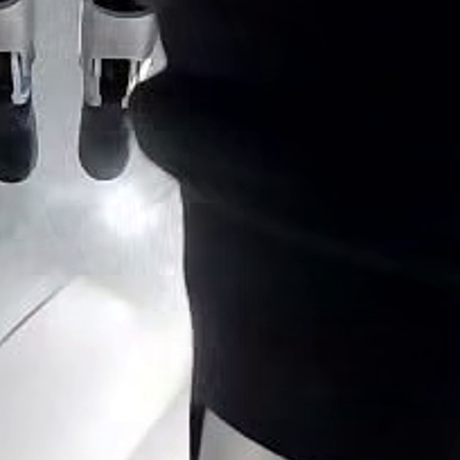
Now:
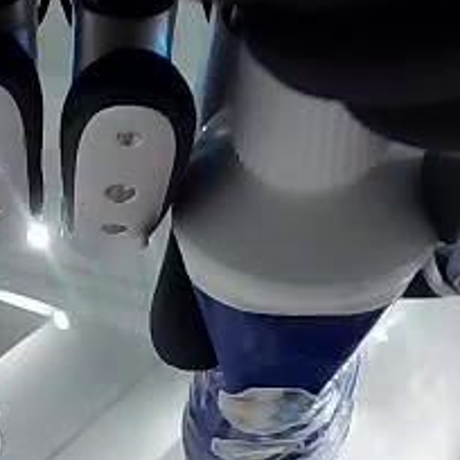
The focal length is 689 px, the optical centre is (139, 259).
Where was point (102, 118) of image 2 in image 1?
moved
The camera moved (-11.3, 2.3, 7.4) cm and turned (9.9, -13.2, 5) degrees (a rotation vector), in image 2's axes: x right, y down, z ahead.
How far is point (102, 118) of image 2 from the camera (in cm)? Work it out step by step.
In image 1: it moved, so can't triangulate
Depth ~ 10.5 cm
